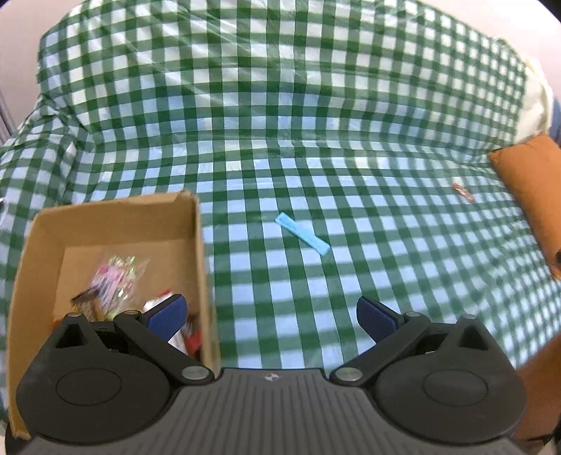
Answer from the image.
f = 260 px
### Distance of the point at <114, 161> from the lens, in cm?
Approx. 51.4 cm.

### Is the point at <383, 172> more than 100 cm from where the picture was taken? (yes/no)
No.

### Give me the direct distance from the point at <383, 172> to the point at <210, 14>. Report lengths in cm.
Approx. 52.3 cm.

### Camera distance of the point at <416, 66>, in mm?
Approx. 469 mm.

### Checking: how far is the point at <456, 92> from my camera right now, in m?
Approx. 0.507 m.

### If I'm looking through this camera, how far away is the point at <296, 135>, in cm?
Approx. 57.5 cm.

